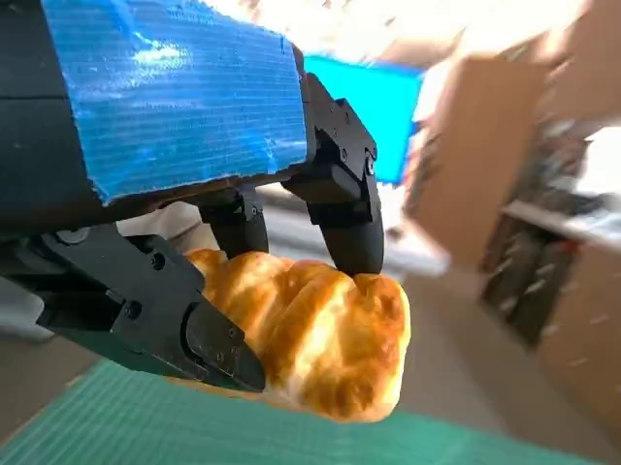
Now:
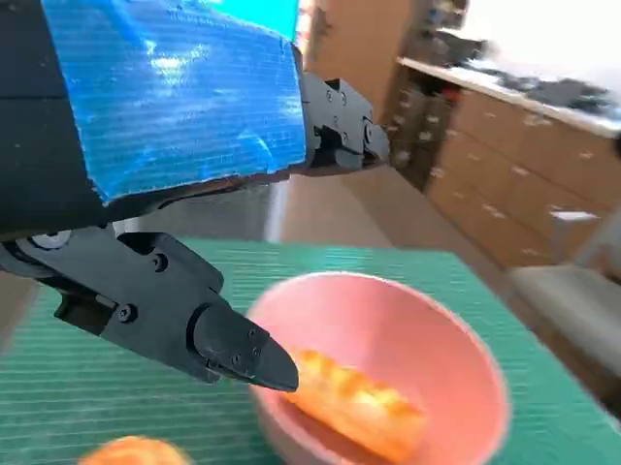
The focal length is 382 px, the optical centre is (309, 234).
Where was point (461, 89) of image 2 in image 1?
[579, 245]
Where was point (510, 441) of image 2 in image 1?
out of view
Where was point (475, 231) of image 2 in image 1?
[609, 417]
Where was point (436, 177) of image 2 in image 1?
[549, 336]
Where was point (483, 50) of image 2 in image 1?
[606, 205]
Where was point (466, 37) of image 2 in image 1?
[583, 191]
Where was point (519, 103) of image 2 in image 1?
out of view
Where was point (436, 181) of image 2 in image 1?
[549, 340]
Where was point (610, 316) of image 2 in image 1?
out of view
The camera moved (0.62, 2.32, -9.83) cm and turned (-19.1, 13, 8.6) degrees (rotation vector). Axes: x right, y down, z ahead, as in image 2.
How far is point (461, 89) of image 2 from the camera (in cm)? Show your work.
Same point in image 1: (579, 245)
Lens distortion: small
Corrected for the turn = (579, 245) rotated by (19.1, -13, -8.6) degrees = (466, 88)
Shift in x = 466 - 461 = 5 px, too small to triangulate
Depth ≈ 251.7 cm
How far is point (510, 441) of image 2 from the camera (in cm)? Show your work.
Same point in image 1: out of view, so can't triangulate
Depth ≈ 35.0 cm
